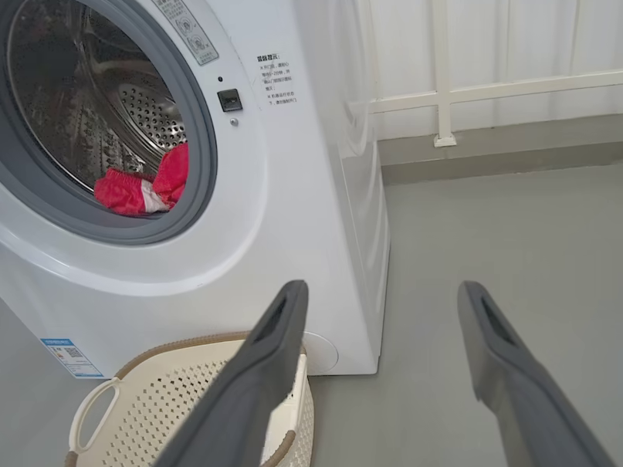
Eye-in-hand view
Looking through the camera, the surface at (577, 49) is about 95 centimeters away.
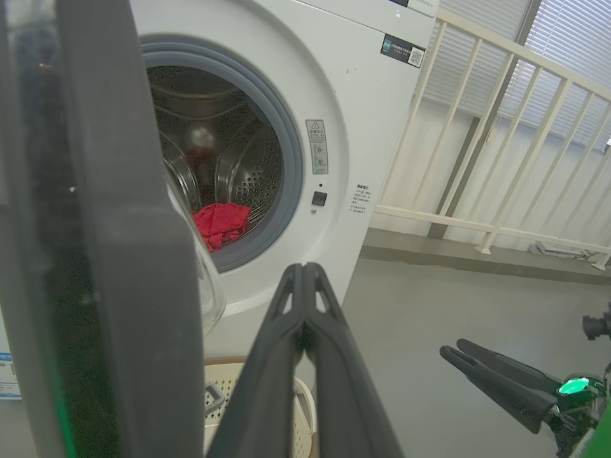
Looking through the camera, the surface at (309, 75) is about 41 centimeters away.
